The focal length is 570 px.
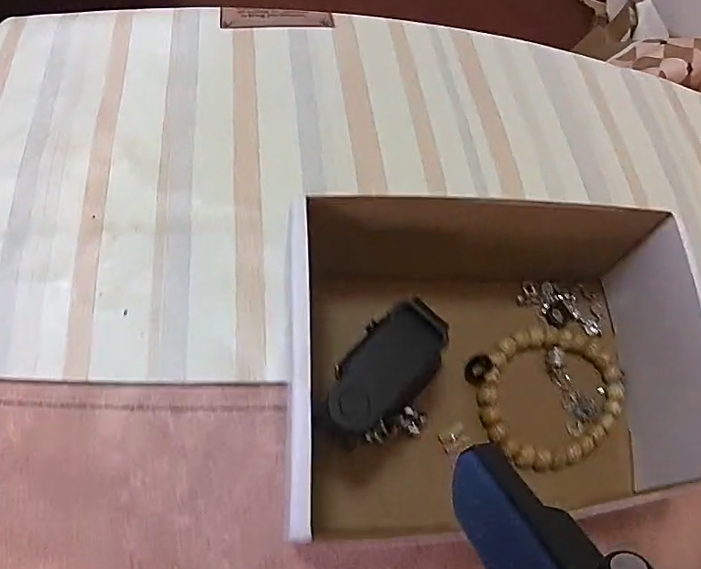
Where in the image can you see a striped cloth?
(144, 174)

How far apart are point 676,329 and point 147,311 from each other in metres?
0.25

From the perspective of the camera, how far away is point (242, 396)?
0.24 m

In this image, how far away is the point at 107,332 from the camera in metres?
0.24

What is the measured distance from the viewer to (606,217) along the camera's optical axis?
0.761 feet

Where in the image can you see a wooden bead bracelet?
(551,395)

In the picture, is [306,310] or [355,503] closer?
[306,310]

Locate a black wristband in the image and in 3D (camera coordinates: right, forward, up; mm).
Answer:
(387, 372), at (13, 189, -29)

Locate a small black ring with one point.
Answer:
(476,367)

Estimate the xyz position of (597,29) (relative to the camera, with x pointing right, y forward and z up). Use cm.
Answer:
(43.7, 81.3, 41.3)

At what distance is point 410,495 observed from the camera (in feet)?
0.76

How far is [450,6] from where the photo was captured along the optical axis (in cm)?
107.3

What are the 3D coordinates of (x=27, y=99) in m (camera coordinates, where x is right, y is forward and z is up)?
(-0.193, 0.291, 0.117)

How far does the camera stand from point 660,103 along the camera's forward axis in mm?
374

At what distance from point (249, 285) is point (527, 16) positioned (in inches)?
44.37

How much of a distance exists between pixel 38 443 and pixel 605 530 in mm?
273

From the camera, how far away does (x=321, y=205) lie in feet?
0.68

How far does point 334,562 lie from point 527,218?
164 mm

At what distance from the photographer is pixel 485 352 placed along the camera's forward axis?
0.26 metres

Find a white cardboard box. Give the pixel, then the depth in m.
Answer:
(298, 357), 0.178 m

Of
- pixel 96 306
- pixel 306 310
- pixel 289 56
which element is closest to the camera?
pixel 306 310

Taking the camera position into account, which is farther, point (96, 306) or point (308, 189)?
point (308, 189)
